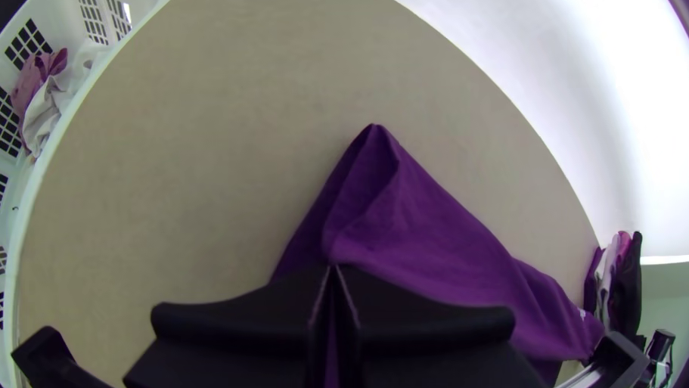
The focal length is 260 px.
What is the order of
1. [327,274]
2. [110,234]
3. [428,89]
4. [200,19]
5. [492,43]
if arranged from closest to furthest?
[327,274] < [110,234] < [200,19] < [428,89] < [492,43]

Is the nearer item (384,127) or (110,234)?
(110,234)

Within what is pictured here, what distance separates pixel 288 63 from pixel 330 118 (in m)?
0.058

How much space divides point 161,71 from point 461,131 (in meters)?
0.282

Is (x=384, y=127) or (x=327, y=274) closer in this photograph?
(x=327, y=274)

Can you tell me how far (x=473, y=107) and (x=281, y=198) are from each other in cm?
23.3

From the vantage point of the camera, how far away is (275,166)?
17.5 centimetres

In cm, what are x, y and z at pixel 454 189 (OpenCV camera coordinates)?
(10.4, -0.5, 23.1)

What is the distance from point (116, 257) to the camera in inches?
4.87

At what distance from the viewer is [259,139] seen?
173mm

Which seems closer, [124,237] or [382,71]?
[124,237]

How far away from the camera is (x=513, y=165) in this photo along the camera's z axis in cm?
27.9

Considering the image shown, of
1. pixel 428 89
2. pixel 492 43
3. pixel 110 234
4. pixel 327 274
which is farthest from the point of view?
pixel 492 43

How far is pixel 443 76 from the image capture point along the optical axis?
0.823ft

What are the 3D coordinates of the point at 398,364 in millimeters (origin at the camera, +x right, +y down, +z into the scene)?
(10, 29, 38)

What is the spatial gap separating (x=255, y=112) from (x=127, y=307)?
0.560 feet

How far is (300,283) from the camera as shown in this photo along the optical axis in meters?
0.074

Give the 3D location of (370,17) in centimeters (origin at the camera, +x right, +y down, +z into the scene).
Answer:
(2.9, -18.4, 22.7)

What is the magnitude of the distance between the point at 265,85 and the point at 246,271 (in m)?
0.135

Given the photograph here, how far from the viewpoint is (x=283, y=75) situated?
0.185 m

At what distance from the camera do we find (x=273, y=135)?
6.95 inches

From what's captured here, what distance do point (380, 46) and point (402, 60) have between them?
26 mm

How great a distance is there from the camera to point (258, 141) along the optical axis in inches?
6.78
